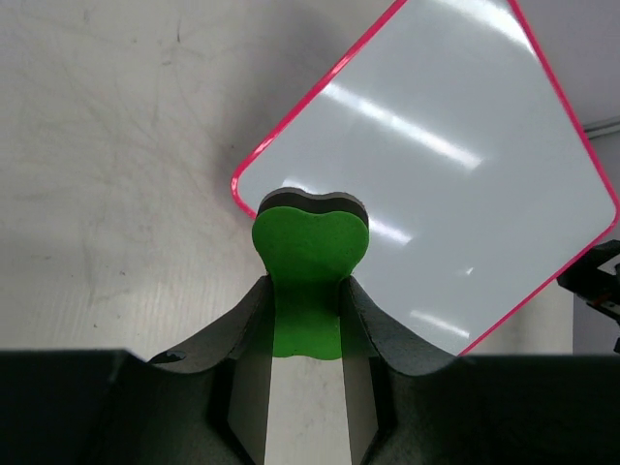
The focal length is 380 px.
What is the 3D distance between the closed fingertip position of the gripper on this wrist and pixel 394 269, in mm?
250

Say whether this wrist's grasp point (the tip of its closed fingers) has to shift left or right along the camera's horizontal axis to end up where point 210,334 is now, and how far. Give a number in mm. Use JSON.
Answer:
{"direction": "left", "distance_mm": 22}

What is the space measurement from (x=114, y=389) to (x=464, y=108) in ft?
1.161

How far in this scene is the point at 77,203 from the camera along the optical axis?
28.2 cm

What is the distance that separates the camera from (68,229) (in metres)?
0.278

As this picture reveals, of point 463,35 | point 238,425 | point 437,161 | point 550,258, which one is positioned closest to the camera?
point 238,425

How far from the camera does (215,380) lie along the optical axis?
55 mm

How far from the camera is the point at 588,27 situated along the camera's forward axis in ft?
1.869

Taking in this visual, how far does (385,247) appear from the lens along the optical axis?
0.370 meters

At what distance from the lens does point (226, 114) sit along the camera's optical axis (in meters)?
0.353

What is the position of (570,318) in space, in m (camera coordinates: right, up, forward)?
(0.516, -0.159, 0.752)

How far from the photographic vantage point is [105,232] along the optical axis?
291mm

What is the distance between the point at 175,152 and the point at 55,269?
13.0 cm

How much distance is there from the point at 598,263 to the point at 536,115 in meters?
0.286

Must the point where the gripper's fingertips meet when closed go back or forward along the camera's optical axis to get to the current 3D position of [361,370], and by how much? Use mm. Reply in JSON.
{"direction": "back", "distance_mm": 69}

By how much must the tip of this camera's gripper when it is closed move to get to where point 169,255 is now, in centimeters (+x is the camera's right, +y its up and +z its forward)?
(-11.9, 0.3, 16.9)

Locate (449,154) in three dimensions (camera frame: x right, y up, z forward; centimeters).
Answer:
(12.4, 7.6, 34.4)

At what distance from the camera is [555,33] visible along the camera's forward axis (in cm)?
59.1

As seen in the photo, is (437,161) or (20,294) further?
(437,161)

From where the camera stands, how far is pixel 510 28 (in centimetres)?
30.7

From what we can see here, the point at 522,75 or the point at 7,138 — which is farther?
the point at 522,75

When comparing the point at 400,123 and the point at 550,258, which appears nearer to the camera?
the point at 400,123

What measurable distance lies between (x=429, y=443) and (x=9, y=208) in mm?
311

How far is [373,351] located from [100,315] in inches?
10.79

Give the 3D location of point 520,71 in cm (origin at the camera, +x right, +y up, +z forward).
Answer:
(17.9, 14.4, 32.4)

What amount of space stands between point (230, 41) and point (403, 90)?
0.174 m

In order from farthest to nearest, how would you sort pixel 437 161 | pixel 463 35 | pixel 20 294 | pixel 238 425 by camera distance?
pixel 437 161, pixel 463 35, pixel 20 294, pixel 238 425
